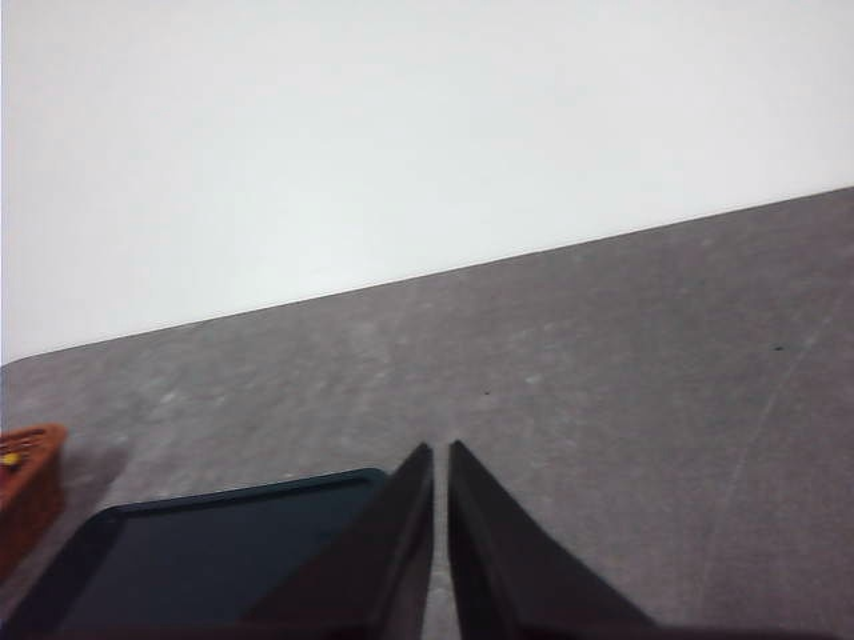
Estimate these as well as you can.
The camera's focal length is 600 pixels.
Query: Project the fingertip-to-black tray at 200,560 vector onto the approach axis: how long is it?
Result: 0.23m
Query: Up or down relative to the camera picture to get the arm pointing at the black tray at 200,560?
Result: down
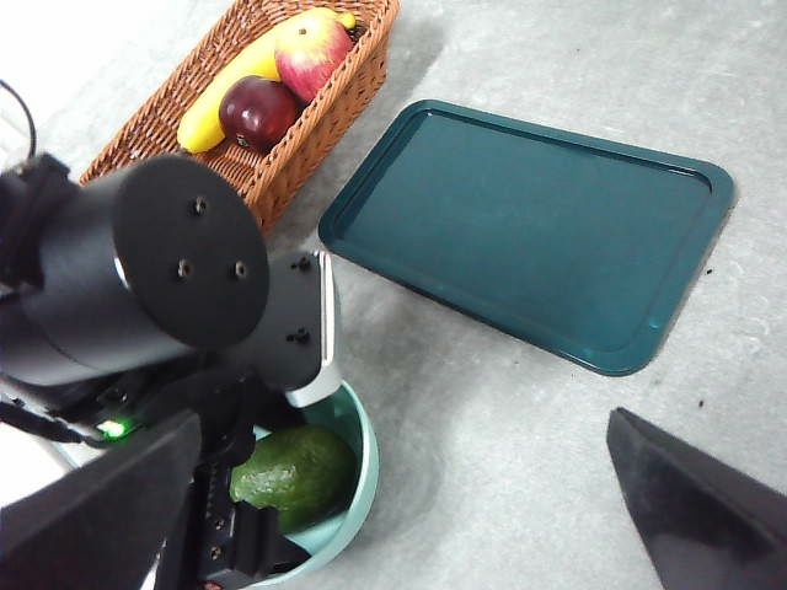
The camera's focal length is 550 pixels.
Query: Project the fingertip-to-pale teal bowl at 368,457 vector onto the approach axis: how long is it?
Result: 0.13m
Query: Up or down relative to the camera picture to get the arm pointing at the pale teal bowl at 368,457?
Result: down
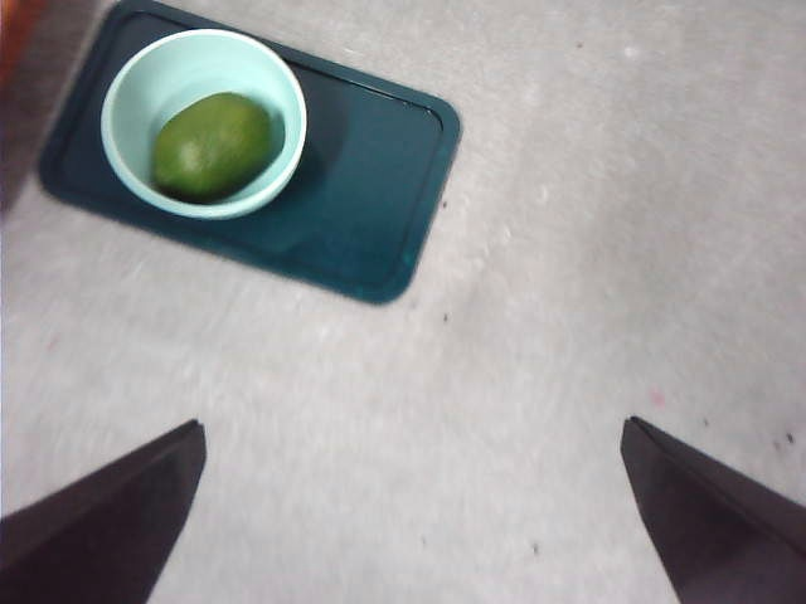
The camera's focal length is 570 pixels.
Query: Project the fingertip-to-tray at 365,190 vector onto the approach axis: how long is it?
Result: 0.30m
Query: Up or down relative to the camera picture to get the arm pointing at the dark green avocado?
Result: up
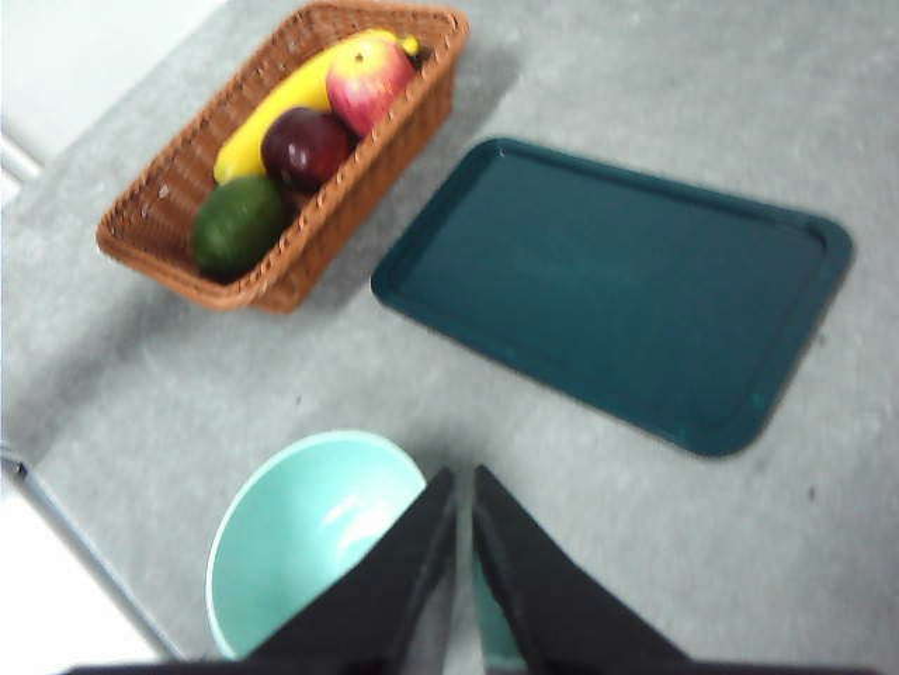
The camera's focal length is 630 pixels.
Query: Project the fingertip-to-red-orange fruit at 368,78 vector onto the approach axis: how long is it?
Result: 0.40m
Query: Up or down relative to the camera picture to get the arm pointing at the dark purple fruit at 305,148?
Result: up
